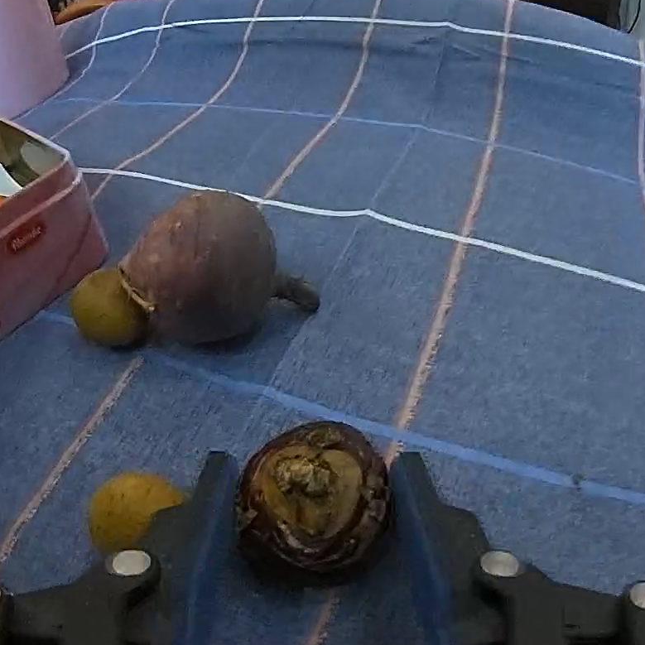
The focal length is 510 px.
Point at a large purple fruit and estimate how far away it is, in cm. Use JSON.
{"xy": [214, 278], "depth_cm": 13.9}
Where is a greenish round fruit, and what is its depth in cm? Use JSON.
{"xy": [106, 307], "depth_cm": 15.3}
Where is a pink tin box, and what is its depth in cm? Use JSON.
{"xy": [5, 260], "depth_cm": 16.3}
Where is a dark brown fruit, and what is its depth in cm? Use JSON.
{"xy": [317, 513], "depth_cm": 10.5}
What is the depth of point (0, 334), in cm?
17.4
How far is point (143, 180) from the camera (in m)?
0.242
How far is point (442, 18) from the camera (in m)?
0.269
